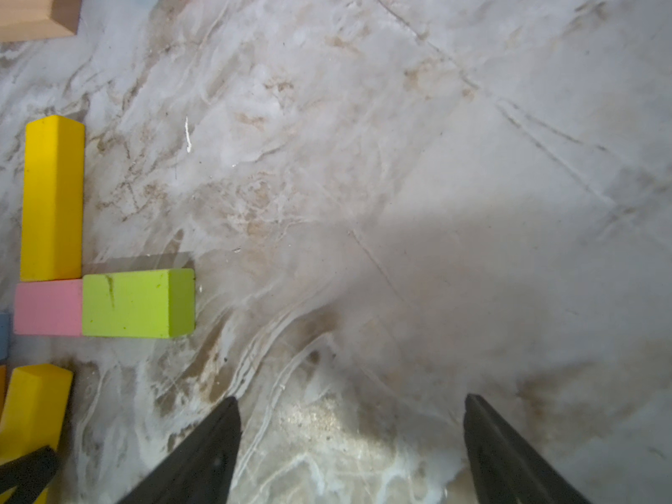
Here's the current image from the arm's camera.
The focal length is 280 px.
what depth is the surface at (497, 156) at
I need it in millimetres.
101

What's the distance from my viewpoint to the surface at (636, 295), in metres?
0.084

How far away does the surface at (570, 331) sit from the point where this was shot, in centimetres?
9.0

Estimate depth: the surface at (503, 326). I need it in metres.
0.098

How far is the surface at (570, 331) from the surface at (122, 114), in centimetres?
24.3

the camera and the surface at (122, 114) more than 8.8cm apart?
yes

